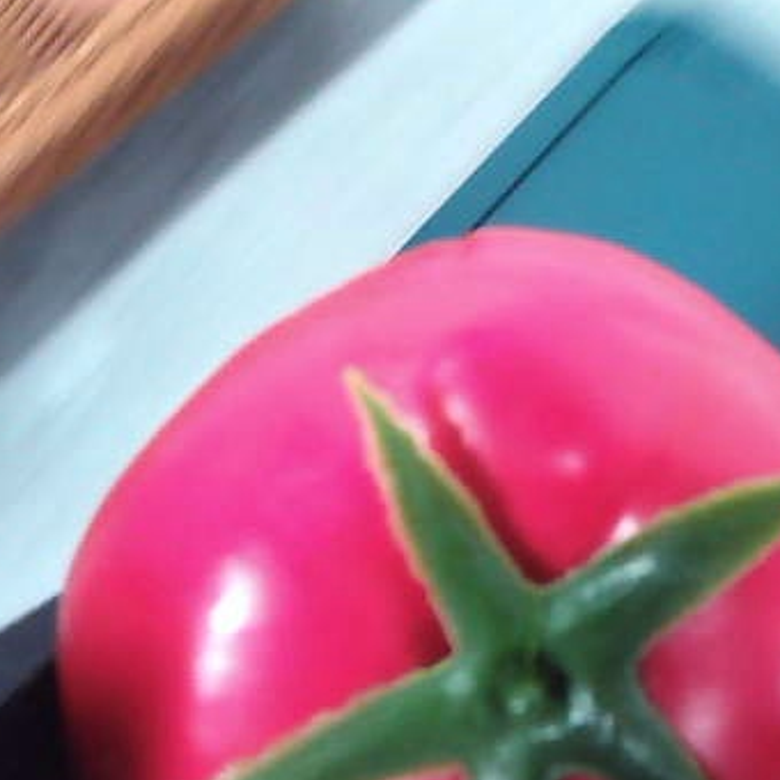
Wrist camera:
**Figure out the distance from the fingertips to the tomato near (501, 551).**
Approx. 0.044 meters

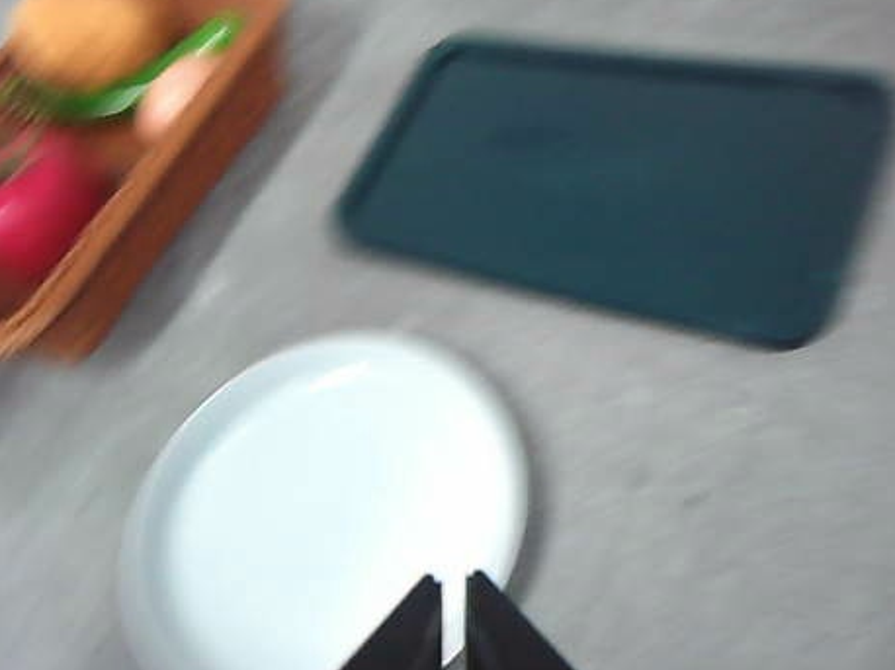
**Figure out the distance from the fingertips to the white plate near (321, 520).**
Approx. 0.290 meters

